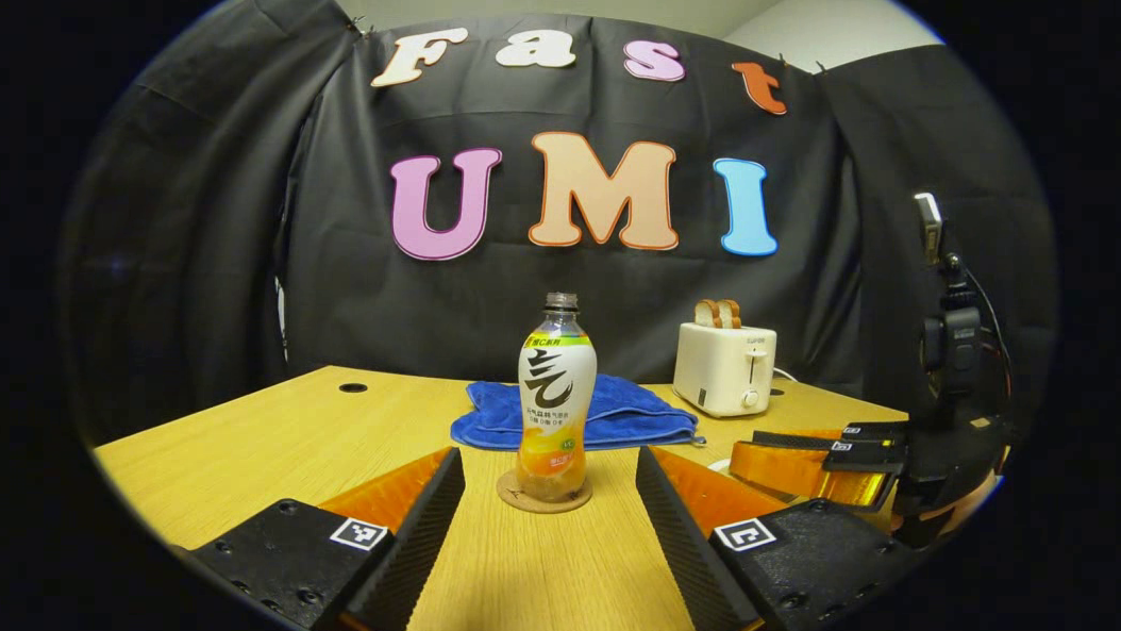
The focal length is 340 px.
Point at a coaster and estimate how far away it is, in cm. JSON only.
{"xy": [508, 491], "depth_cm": 25.9}
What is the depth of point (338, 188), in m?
0.691
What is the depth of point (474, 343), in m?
0.731
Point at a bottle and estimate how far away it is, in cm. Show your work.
Location: (556, 365)
Endpoints: (520, 396), (591, 398)
Apparent size = sqrt((591 - 520)^2 + (398 - 396)^2) = 71 px
Actual size ≈ 5.2 cm
Distance from the camera = focal length * actual size / apparent size = 340 * 5.2 / 71 = 24.9 cm
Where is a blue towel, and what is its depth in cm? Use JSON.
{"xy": [632, 418], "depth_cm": 40.2}
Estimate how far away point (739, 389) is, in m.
0.450
